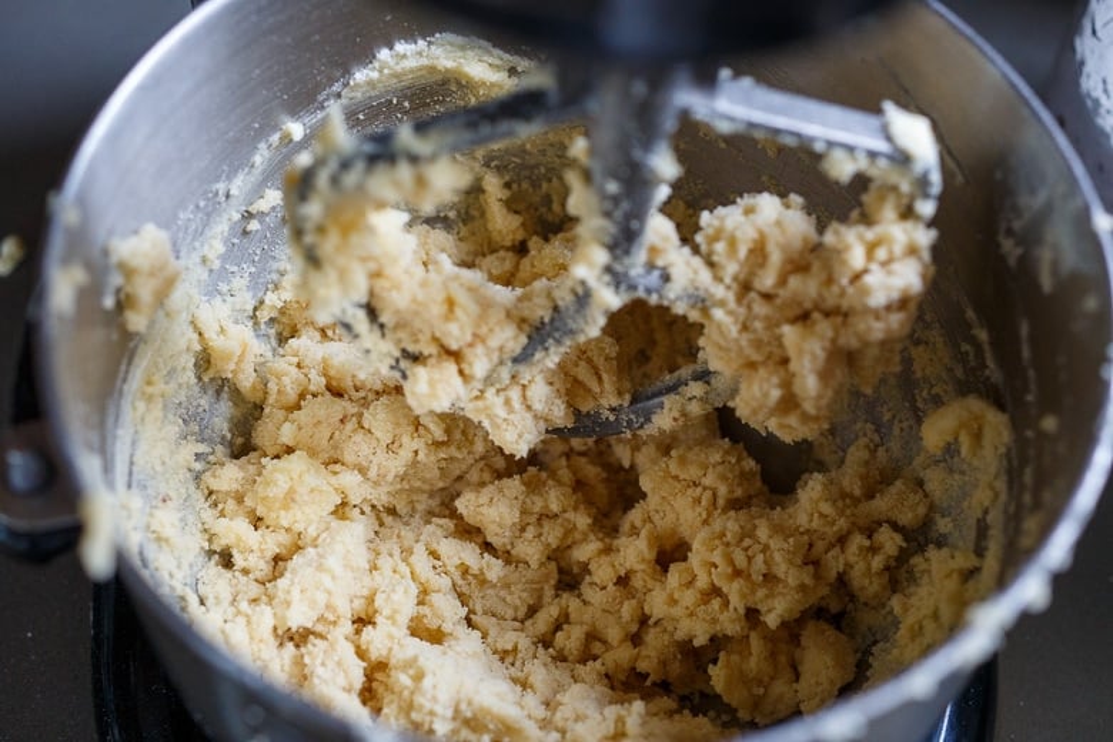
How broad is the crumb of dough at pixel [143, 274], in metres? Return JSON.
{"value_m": 0.013}
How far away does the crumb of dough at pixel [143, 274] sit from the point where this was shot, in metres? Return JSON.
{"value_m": 0.372}
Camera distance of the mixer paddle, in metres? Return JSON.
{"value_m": 0.339}
